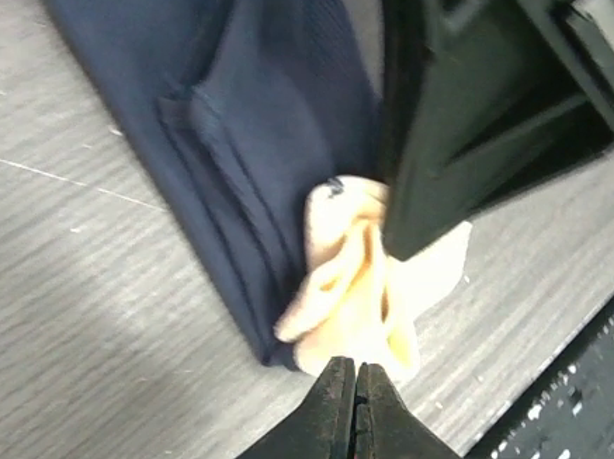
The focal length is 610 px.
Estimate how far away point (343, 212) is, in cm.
19.2
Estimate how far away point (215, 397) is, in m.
0.202
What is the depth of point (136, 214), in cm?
18.9
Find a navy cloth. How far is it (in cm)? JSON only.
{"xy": [211, 37], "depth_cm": 18.8}
